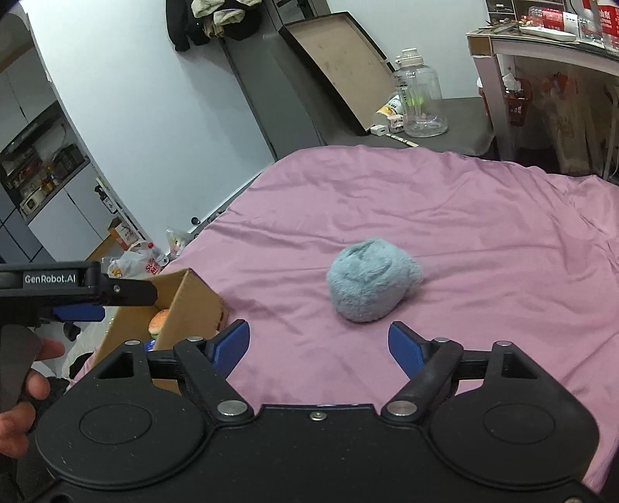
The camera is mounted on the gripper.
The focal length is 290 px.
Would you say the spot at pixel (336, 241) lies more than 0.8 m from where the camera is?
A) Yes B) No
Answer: B)
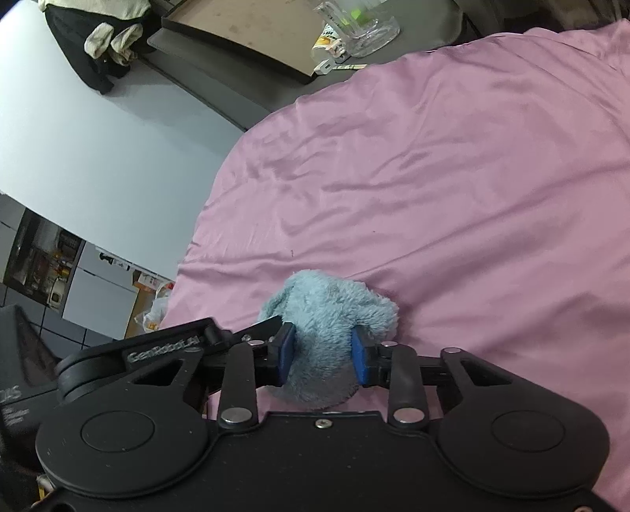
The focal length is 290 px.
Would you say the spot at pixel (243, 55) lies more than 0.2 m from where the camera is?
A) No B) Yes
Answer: B)
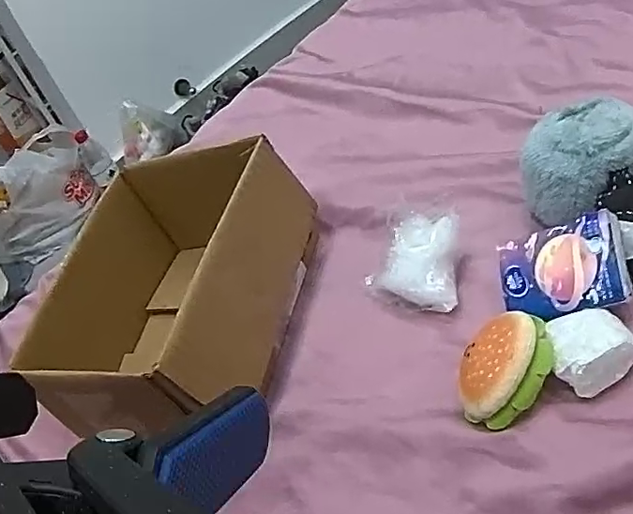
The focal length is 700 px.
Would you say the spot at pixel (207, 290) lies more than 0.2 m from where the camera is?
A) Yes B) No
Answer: A)
